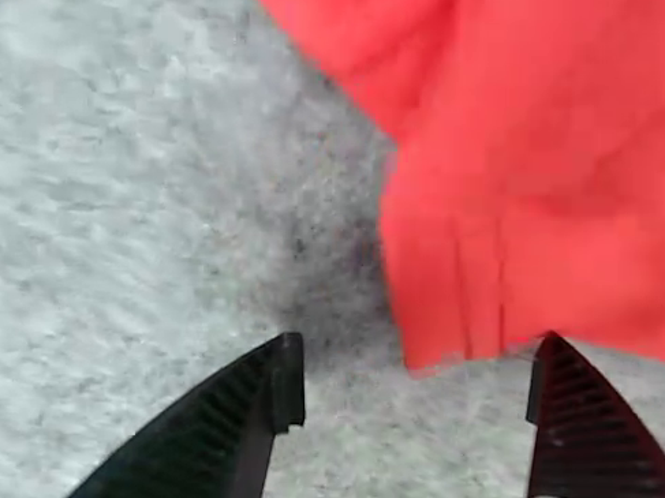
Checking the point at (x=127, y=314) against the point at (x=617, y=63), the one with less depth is the point at (x=617, y=63).
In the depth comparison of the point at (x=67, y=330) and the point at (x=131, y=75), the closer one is the point at (x=131, y=75).
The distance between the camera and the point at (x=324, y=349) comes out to 13 centimetres.
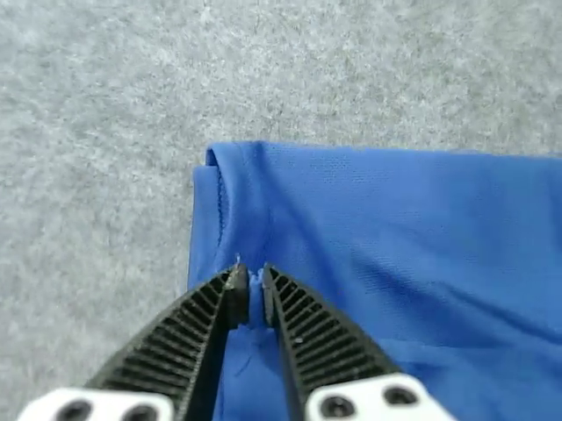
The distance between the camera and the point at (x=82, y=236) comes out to 19 centimetres.
